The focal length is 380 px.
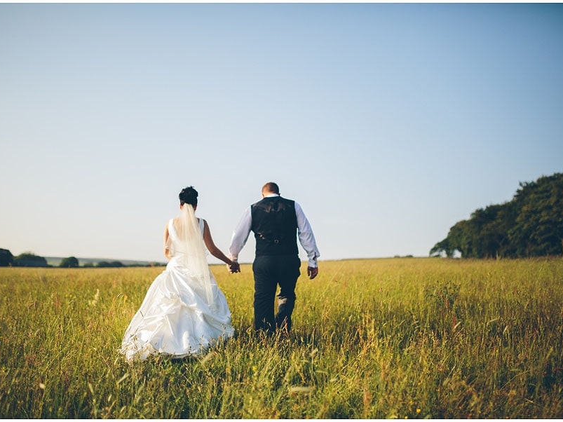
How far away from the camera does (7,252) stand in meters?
3.93

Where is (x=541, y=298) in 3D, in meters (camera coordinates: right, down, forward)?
(5.05, 1.70, 7.44)

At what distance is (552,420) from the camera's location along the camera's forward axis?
351 cm

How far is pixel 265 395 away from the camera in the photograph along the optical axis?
12.7ft

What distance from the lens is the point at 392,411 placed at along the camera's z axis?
3.42 meters

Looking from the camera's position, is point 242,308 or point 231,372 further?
point 242,308

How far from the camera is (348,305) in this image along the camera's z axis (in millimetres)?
7457

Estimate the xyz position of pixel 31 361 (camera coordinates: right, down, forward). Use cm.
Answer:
(-282, 169, 432)

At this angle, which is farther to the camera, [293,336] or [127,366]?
[293,336]

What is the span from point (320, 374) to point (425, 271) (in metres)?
10.5

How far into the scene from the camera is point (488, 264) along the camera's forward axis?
15.3 metres

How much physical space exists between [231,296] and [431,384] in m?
5.12

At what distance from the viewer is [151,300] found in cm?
552

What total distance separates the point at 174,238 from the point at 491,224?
2162 inches

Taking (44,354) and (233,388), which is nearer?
(233,388)

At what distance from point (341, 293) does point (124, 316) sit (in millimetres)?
4438

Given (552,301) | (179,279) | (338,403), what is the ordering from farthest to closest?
(552,301), (179,279), (338,403)

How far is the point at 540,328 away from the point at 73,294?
415 inches

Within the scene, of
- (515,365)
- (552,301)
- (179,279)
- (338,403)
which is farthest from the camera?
(552,301)

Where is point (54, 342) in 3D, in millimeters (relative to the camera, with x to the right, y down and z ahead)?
(-3290, 1904, 5560)

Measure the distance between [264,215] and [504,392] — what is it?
378 cm

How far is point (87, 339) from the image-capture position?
517 cm

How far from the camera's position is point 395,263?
2172 cm
